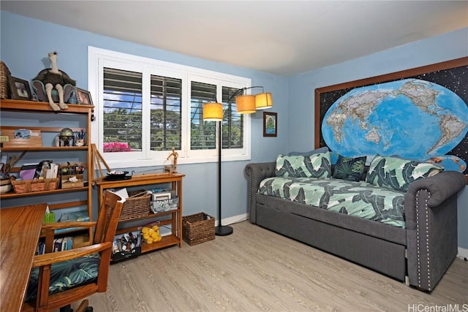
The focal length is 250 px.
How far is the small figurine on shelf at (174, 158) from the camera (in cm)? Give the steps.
Edge pixels: (174, 147), (171, 172)
Real span ≈ 30.7 cm
Span in the image = √((174 - 171)² + (172 - 147)²) = 25 px
Distance = focal length × real span / span in the image = 250 × 30.7 / 25 = 307.0 cm
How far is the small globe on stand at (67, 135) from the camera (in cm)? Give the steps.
Edge pixels: (66, 127), (66, 146)
Real span ≈ 17.6 cm
Span in the image = 146 - 127 = 19 px
Distance = focal length × real span / span in the image = 250 × 17.6 / 19 = 231.6 cm
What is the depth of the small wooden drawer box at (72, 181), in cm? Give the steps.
Edge pixels: (60, 182), (83, 180)
Real span ≈ 21.9 cm
Span in the image = √((83 - 60)² + (182 - 180)²) = 23 px
Distance = focal length × real span / span in the image = 250 × 21.9 / 23 = 238.0 cm
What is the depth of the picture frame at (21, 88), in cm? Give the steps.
Edge pixels: (18, 77), (18, 99)
Real span ≈ 18.9 cm
Span in the image = 99 - 77 = 22 px
Distance = focal length × real span / span in the image = 250 × 18.9 / 22 = 214.8 cm
